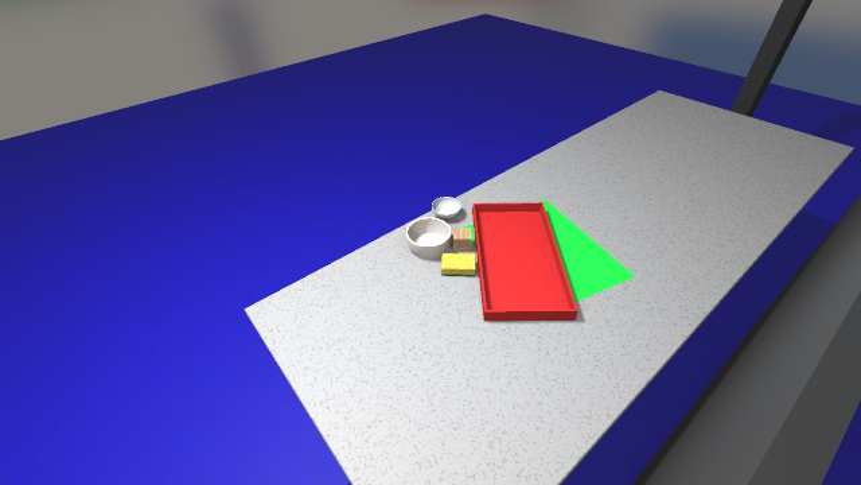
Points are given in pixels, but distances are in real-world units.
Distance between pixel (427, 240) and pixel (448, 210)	15 cm
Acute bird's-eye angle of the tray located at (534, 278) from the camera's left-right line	89°
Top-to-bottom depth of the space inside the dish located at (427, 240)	5 cm
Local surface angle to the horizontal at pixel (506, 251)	0°
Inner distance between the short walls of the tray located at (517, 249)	40 cm
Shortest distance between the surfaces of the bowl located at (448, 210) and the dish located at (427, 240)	4 cm
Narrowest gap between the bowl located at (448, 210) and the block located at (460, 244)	7 cm
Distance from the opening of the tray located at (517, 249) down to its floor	3 cm
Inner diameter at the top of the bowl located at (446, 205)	9 cm
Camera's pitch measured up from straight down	48°
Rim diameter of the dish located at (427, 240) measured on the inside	11 cm
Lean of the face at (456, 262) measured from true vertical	87°
